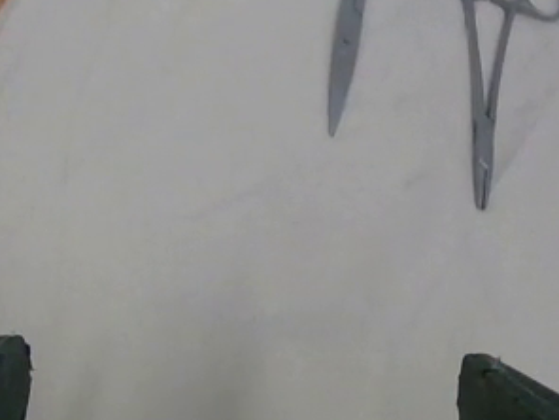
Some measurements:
closer one? the spot at pixel [376, 394] / the spot at pixel [248, 19]
1. the spot at pixel [376, 394]
2. the spot at pixel [248, 19]
Answer:
1
At what distance from the camera does the spot at pixel [186, 74] appear?
1. 45.4 inches
2. 11.6 inches
3. 22.9 inches
Answer:
2
camera to the spot at pixel [361, 14] distance pls
1. 13.0 inches
2. 23.4 inches
Answer:
1
How much distance separates the camera from the spot at pixel [250, 53]?
1. 22.2 inches
2. 12.1 inches
Answer:
2
Could you estimate how far the spot at pixel [101, 402] is from the camera?
1. 8.9 inches
2. 43.1 inches
3. 25.5 inches
4. 15.1 inches
Answer:
1
Give me the depth of the spot at pixel [91, 402].
1. 15.3 inches
2. 26.4 inches
3. 45.6 inches
4. 8.9 inches
Answer:
4
I'm wondering how far the spot at pixel [376, 394] is from the spot at pixel [248, 19].
1. 3.1 inches
2. 6.4 inches
Answer:
2
